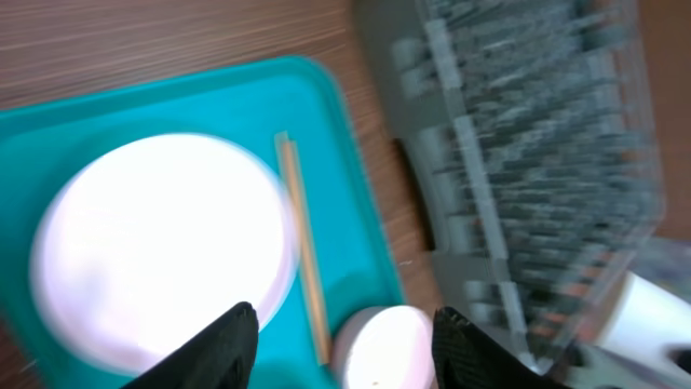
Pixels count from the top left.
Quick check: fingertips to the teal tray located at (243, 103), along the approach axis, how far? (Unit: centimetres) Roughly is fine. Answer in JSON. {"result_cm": 26}
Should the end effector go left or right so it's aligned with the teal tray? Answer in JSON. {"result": "left"}
